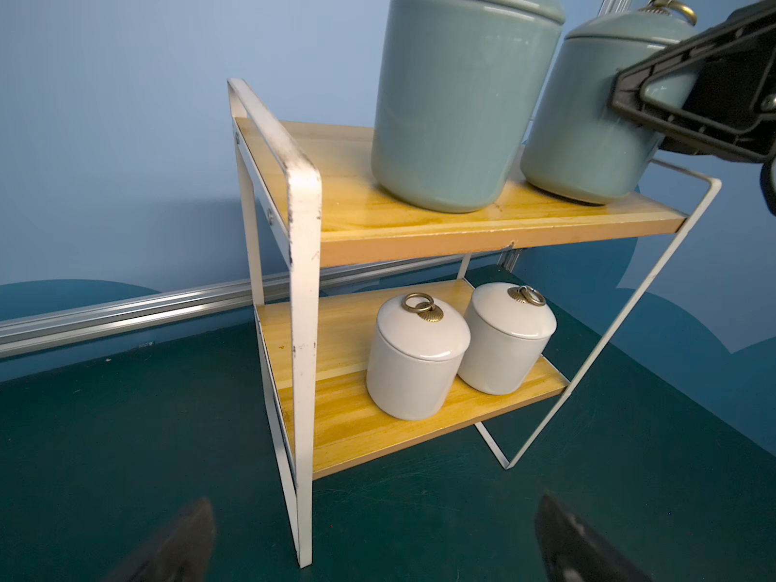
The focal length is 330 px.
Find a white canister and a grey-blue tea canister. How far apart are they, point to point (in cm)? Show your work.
White canister: pixel (423, 332), depth ≈ 23.4 cm
Grey-blue tea canister: pixel (468, 53), depth ≈ 12.1 cm
Gap across the image ≈ 10.6 cm
Depth gap = 23.4 − 12.1 = 11.3 cm
Distance = √(gap across the image² + depth gap²) = √(10.6² + 11.3²) = 15.5 cm
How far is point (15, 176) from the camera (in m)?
0.337
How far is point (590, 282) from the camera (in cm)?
75.8
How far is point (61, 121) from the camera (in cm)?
33.2
